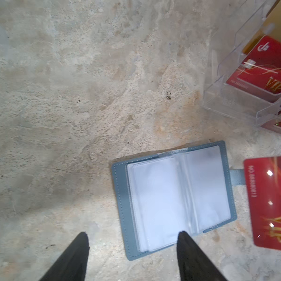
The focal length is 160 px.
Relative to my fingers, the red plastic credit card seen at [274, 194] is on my right.
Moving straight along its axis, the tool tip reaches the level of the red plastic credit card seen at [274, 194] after 0.027 metres.
